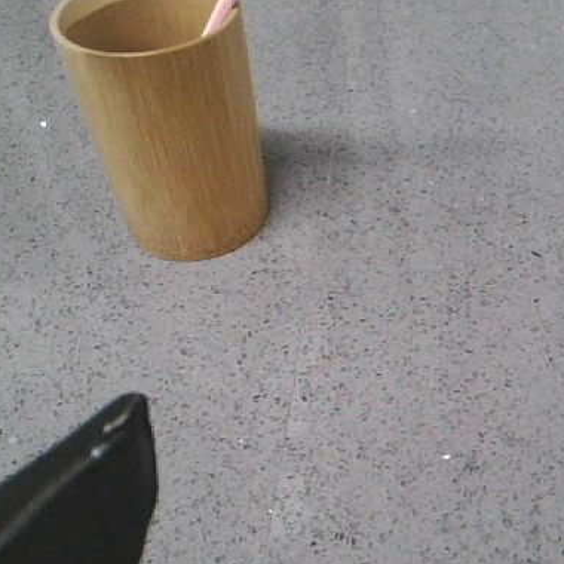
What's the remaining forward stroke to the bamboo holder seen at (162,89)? 21.6 cm
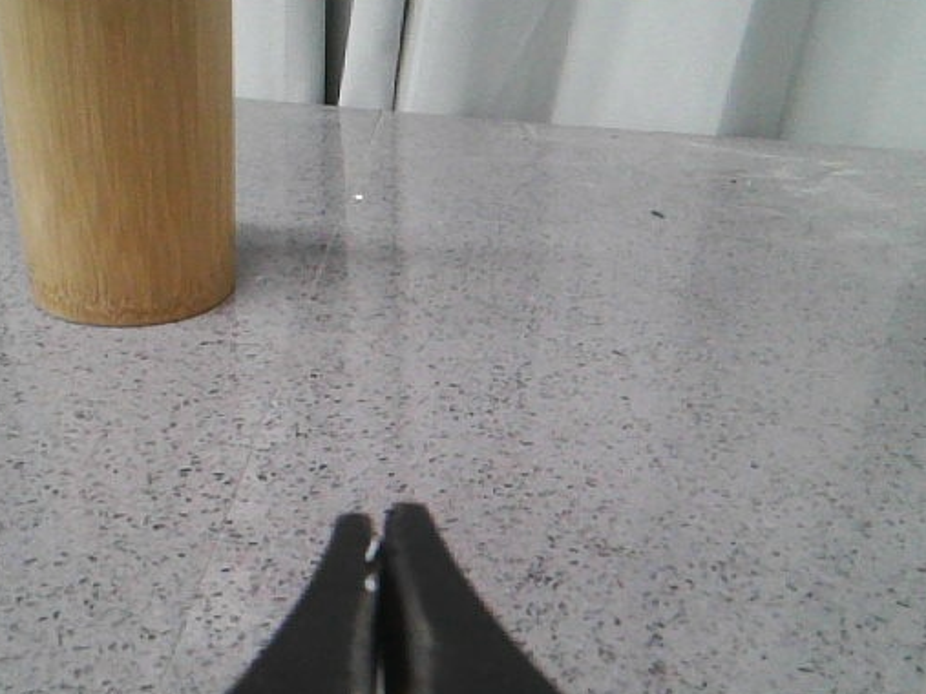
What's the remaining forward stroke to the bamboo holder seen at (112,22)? 19.8 cm
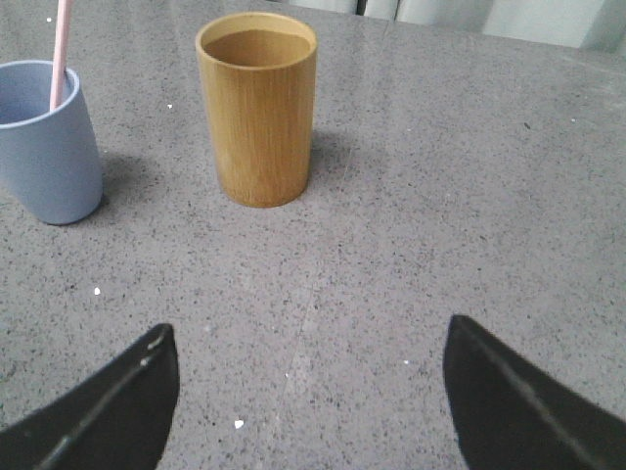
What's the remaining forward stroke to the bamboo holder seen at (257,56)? 29.1 cm
